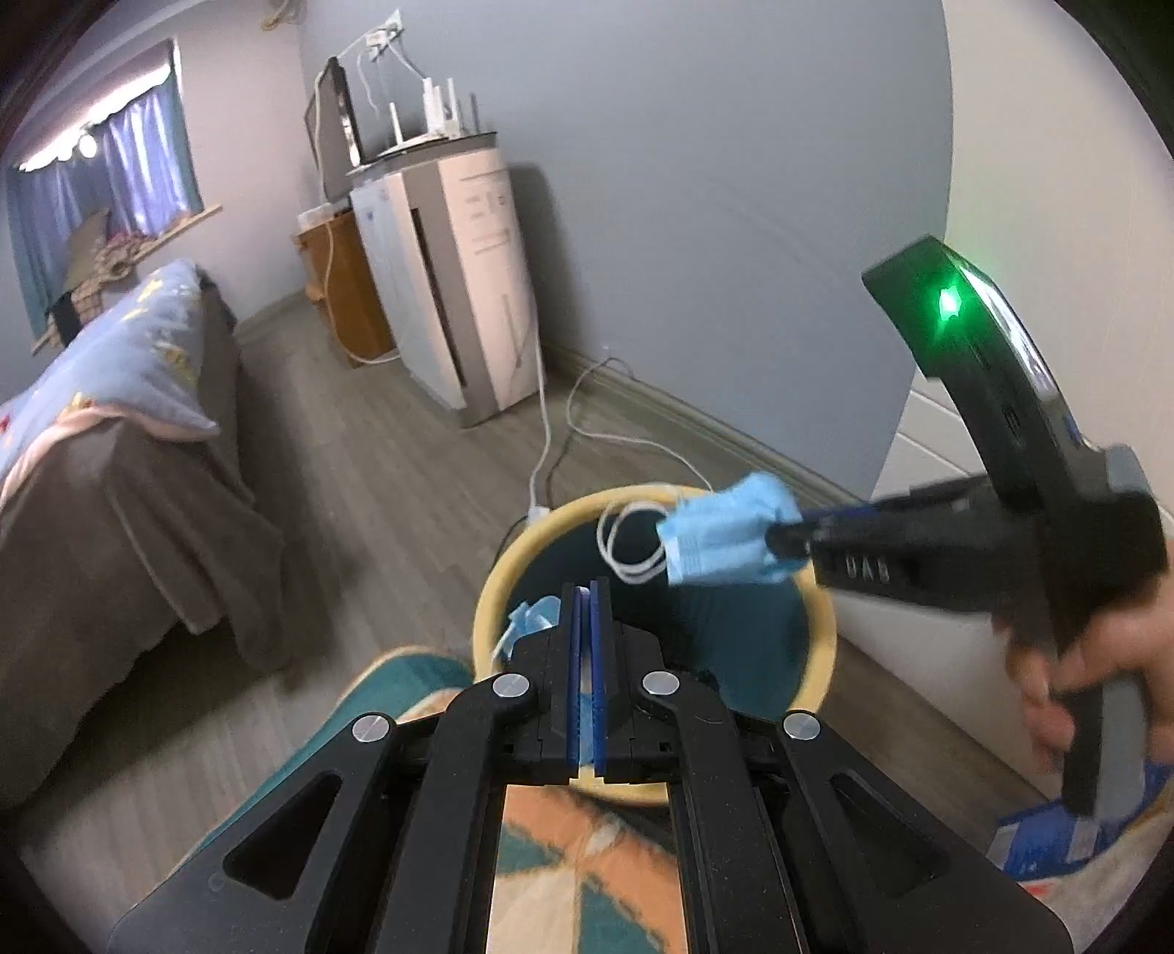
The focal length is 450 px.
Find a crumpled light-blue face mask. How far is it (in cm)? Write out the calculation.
Position in the image: (723, 544)
Edges: (729, 487), (731, 584)
Apparent span = √((731 − 729)² + (584 − 487)²) = 97 px
Real span ≈ 5.0 cm
Distance = focal length × real span / apparent span = 450 × 5.0 / 97 = 23.2 cm
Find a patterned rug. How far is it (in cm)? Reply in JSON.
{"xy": [573, 845], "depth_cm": 21.2}
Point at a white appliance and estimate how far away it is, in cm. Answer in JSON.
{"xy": [470, 279], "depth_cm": 78.1}
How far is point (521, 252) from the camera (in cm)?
81.9
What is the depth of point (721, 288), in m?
0.592
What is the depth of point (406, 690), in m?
0.301
